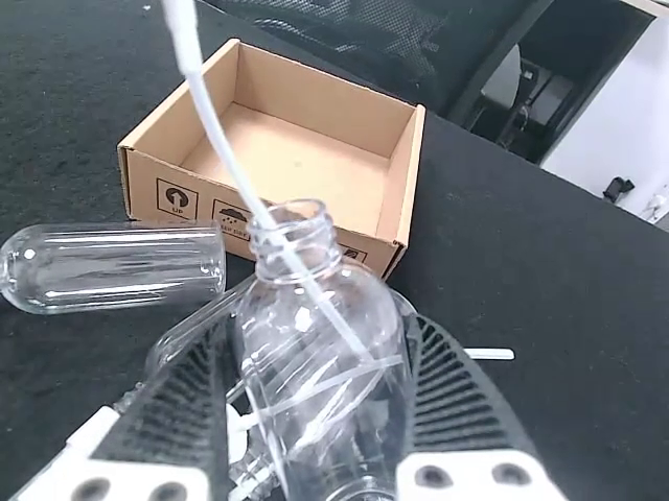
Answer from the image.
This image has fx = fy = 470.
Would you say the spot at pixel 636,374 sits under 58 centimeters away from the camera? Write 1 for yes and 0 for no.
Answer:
1
